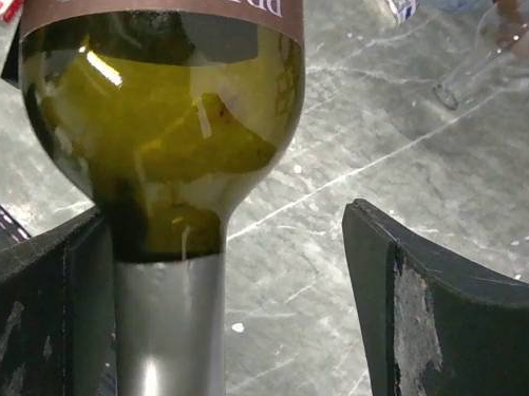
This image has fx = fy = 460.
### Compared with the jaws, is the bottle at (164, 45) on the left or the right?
left

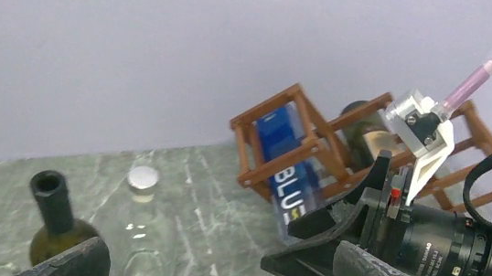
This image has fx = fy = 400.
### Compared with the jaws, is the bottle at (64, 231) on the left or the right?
left

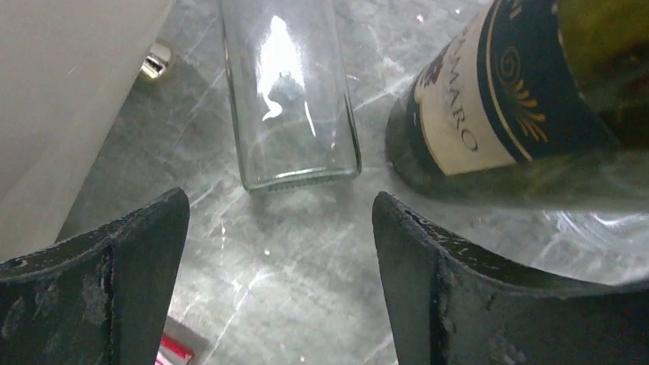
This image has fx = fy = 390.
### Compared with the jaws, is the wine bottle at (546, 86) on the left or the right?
right

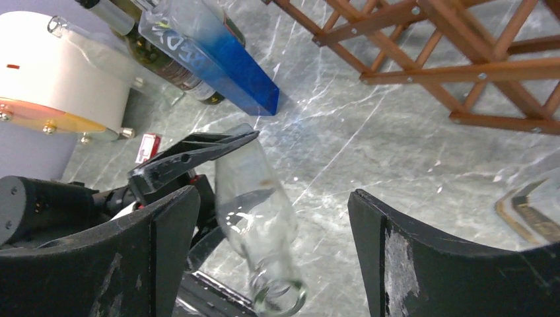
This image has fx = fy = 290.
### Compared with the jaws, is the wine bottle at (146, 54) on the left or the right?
left

